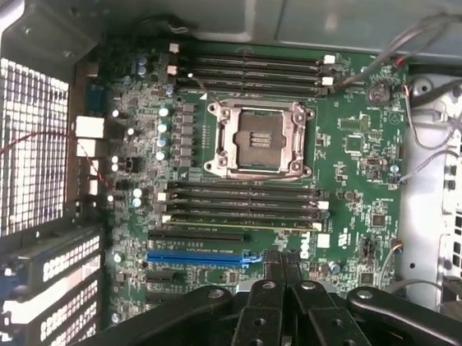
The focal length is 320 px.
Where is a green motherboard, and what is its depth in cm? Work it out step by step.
Position in the image: (242, 158)
Edge pixels: (111, 181), (402, 150)
Size in pixels = √((402 − 111)² + (181 − 150)²) = 293 px
Physical size ≈ 28.4 cm
Distance = focal length × physical size ÷ size in pixels = 320 × 28.4 ÷ 293 = 31.0 cm
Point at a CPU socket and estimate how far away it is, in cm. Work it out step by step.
Position in the image: (260, 135)
Edge pixels: (216, 138), (303, 142)
Size in pixels = √((303 − 216)² + (142 − 138)²) = 87 px
Physical size ≈ 8.4 cm
Distance = focal length × physical size ÷ size in pixels = 320 × 8.4 ÷ 87 = 30.9 cm
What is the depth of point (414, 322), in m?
0.085
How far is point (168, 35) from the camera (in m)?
0.305
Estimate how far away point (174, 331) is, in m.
0.084
